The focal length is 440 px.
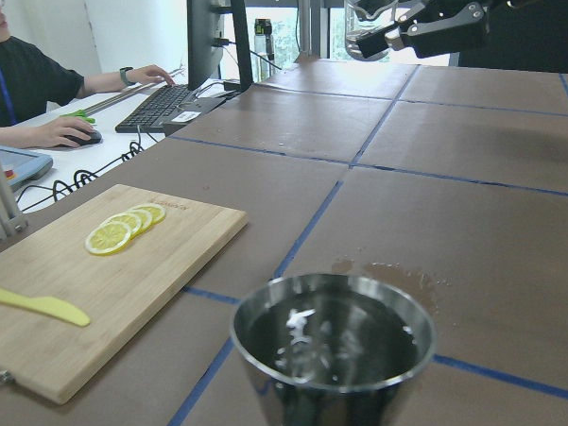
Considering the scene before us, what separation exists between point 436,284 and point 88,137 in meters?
0.99

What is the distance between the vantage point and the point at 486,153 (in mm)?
806

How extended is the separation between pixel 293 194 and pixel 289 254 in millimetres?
161

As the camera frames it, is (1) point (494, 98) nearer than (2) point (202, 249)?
No

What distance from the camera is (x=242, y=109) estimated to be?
1077mm

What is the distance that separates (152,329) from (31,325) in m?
0.12

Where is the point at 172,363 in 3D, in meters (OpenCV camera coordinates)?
(-0.106, 0.143, 0.415)

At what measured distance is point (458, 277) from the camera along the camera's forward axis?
1.669 ft

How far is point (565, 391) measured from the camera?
0.37 metres

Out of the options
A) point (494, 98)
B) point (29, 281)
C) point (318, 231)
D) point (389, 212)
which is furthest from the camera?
point (494, 98)

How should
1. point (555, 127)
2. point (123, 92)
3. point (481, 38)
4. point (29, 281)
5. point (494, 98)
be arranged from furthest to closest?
point (123, 92) → point (494, 98) → point (555, 127) → point (29, 281) → point (481, 38)

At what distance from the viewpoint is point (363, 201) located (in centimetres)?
66.8

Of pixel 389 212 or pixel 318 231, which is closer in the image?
pixel 318 231

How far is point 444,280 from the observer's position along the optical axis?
50.6 cm

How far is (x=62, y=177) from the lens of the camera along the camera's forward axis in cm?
100.6

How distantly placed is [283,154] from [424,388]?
0.54 meters

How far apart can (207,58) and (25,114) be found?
28.52 inches

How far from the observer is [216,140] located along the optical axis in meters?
0.90

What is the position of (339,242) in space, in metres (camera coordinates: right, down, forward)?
(0.074, 0.039, 0.579)

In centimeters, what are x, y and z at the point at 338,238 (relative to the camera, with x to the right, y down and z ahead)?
(7.3, 3.4, 58.6)

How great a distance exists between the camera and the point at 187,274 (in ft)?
1.68

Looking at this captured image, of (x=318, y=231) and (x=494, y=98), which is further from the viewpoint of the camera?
(x=494, y=98)

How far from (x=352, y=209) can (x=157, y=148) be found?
434mm
